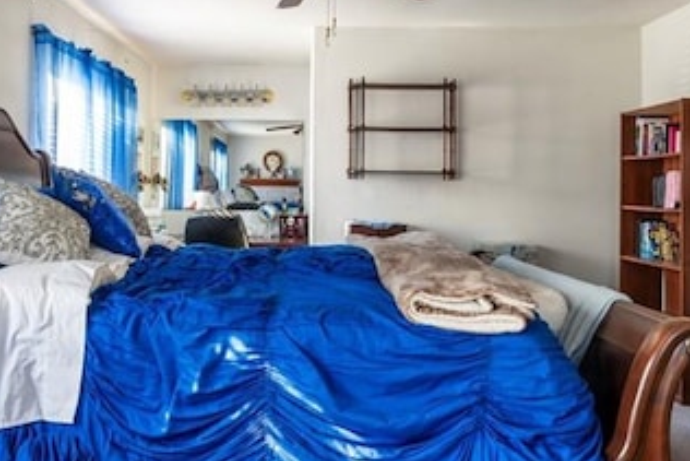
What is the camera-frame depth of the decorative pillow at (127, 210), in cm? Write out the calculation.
Edge pixels: (99, 178), (145, 247)
Real size across the line of sight ~ 41.5 cm
Size in pixels = sqrt((145 - 99)**2 + (247 - 178)**2) = 83 px
Focal length ~ 670 px
Distance from the camera = focal length * real size / size in pixels = 670 * 41.5 / 83 = 335.0 cm
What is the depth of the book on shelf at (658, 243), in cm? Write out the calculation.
Edge pixels: (636, 241), (680, 241)
Real size across the line of sight ~ 29.2 cm
Size in pixels = 680 - 636 = 44 px
Distance from the camera = focal length * real size / size in pixels = 670 * 29.2 / 44 = 444.6 cm
